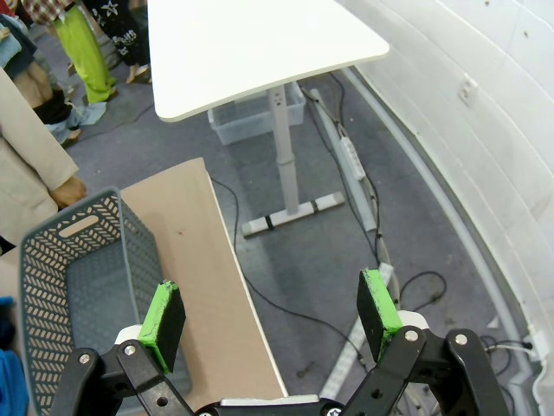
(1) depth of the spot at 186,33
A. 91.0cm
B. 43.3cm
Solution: A
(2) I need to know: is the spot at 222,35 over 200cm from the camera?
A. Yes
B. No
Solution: B
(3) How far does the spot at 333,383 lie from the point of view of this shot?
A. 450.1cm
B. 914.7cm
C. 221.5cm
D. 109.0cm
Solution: D
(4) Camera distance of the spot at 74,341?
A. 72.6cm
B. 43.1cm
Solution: B
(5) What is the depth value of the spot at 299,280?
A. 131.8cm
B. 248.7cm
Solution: A
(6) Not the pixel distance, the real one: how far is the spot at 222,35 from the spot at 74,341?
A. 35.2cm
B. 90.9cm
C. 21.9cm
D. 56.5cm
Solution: B
